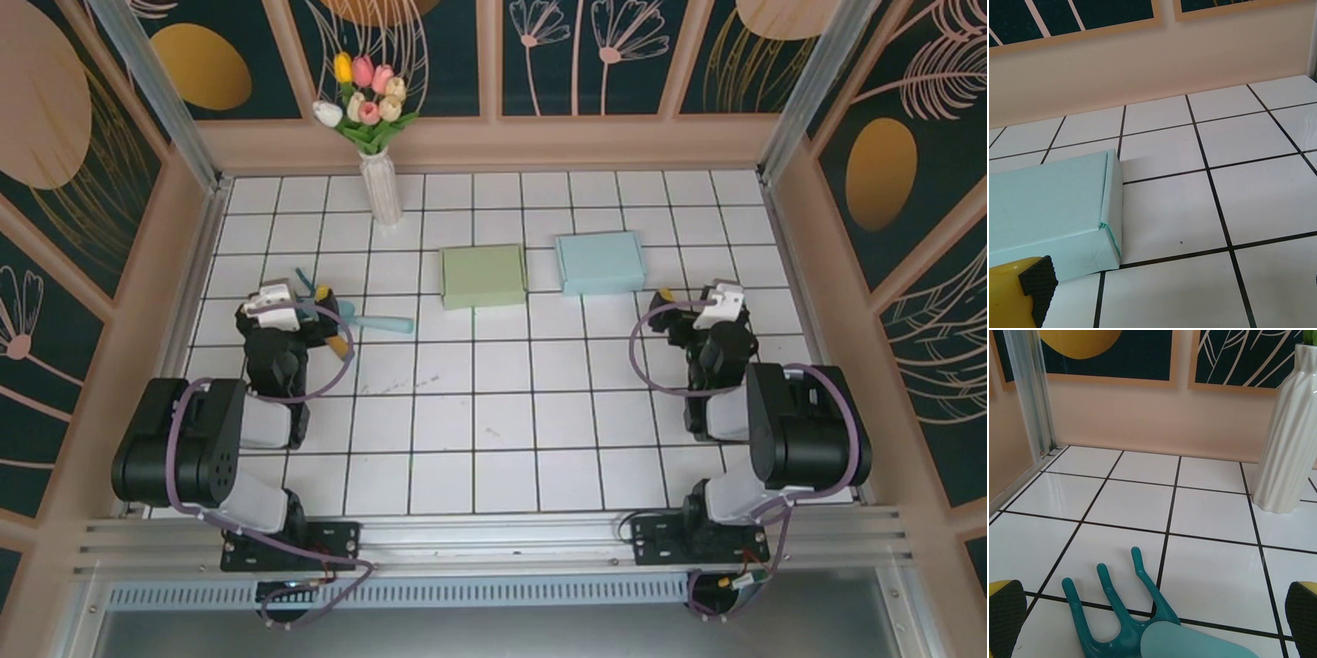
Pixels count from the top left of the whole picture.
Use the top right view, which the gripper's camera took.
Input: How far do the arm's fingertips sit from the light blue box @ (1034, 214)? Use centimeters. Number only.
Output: 16.2
